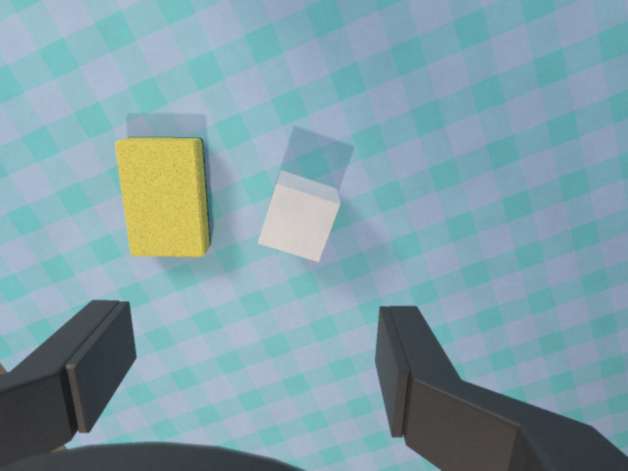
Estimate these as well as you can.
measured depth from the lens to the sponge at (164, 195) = 397 millimeters
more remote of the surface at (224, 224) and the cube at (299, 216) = the surface at (224, 224)
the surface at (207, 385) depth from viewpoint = 505 millimeters
